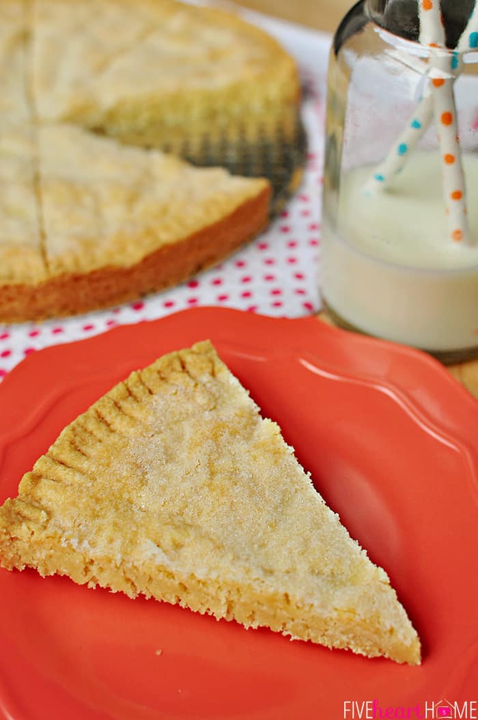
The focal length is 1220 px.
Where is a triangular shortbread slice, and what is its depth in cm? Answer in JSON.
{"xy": [137, 209], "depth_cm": 48.0}
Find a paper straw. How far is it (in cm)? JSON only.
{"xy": [451, 159], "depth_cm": 39.5}
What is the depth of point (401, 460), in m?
0.391
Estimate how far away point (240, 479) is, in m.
0.369
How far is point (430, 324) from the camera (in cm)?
42.2
